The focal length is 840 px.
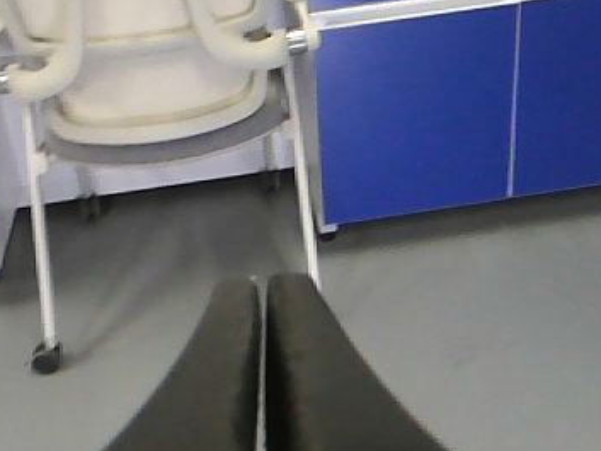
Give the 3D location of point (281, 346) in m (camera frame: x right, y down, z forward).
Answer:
(-0.002, 0.014, 0.100)

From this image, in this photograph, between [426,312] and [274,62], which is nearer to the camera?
[274,62]

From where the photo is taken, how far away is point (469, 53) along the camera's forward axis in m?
1.565

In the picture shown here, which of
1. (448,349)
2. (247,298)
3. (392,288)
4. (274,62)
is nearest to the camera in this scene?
(247,298)

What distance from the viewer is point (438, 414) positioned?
4.644 ft

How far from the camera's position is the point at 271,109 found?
4.606ft

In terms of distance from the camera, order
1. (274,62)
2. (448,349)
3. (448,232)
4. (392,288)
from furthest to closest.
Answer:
1. (448,232)
2. (392,288)
3. (448,349)
4. (274,62)

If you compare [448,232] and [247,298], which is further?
[448,232]

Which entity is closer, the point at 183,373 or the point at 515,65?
the point at 183,373

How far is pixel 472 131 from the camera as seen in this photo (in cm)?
167.2

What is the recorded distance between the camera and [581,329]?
1549 mm

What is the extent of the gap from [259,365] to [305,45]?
4.255 feet

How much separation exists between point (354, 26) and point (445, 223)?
50.8 cm

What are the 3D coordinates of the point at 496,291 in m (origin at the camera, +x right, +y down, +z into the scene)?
(0.372, 0.123, 1.649)

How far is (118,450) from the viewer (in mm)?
76

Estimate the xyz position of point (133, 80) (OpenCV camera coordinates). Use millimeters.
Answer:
(-265, -229, 1303)

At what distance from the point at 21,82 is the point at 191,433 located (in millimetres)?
1279

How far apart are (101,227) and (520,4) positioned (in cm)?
107.9

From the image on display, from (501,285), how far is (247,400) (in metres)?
1.621

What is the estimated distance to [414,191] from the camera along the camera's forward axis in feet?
5.706

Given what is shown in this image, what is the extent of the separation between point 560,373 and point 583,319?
148 mm

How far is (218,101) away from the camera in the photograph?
136.0cm

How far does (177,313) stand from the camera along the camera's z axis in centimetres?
166.0
